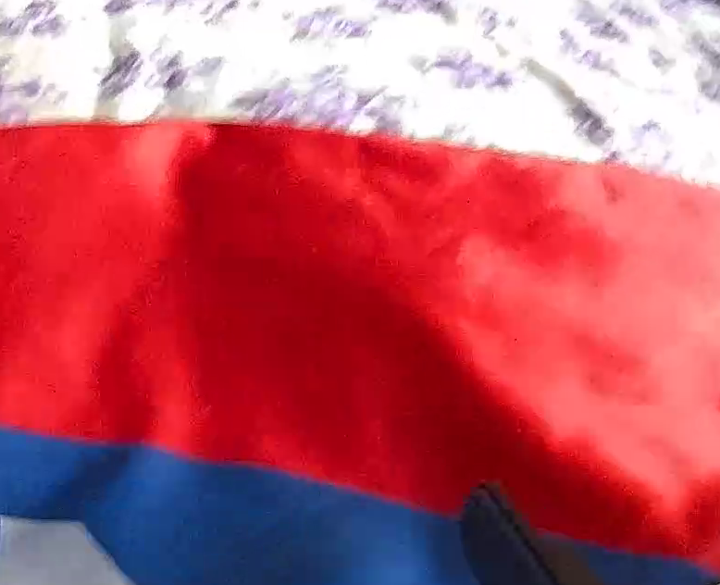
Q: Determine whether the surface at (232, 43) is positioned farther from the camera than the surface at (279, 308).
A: yes
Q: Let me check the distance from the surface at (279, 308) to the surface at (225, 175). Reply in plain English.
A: Looks like 5.5 centimetres.
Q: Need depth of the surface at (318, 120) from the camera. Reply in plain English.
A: Roughly 22.2 centimetres from the viewpoint.
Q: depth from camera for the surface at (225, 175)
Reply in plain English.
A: 17.5 centimetres or so.
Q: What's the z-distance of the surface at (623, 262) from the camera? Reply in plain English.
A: The camera is 18.1 centimetres from the surface at (623, 262).
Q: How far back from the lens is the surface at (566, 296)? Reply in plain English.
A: Somewhere near 16.9 centimetres.
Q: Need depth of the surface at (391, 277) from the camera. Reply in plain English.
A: The camera is 16.0 centimetres from the surface at (391, 277).
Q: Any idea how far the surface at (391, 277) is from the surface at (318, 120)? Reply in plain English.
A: roughly 9.3 centimetres
